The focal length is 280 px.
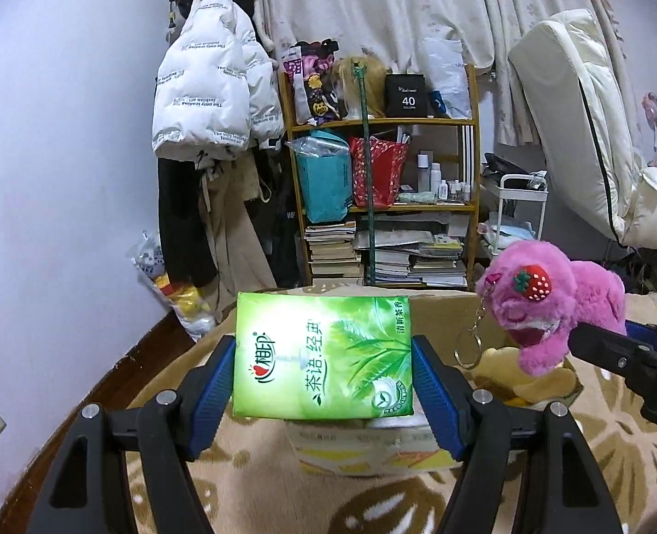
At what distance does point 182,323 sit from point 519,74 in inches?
69.80

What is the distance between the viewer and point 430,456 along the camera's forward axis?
0.603ft

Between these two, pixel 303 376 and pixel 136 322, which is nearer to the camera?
pixel 303 376

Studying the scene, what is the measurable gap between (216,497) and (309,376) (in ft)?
0.781

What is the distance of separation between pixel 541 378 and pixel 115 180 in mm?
1232

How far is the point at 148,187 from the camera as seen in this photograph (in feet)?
3.161

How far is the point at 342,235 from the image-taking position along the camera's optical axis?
106.7 centimetres

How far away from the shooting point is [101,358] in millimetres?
773

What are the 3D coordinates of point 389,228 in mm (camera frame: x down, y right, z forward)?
(-154, 243, 1108)

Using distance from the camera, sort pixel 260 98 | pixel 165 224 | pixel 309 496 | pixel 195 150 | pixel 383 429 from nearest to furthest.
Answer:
pixel 383 429, pixel 309 496, pixel 195 150, pixel 260 98, pixel 165 224

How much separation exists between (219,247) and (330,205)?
17.34 inches

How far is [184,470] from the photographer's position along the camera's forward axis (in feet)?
0.157

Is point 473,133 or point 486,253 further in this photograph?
point 486,253

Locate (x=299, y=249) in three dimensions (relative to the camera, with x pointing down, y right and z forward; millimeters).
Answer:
(-73, -117, 1157)

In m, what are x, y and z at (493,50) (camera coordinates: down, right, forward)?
(-0.881, 0.681, 0.758)

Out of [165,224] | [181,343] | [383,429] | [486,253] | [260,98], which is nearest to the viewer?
[383,429]

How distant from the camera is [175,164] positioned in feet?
2.680

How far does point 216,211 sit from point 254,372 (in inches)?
37.36

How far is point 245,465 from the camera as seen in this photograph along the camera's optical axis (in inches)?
9.21

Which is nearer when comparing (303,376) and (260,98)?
(303,376)

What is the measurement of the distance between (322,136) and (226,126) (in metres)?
0.380

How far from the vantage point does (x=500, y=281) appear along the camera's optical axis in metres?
0.121

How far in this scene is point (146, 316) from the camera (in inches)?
39.57
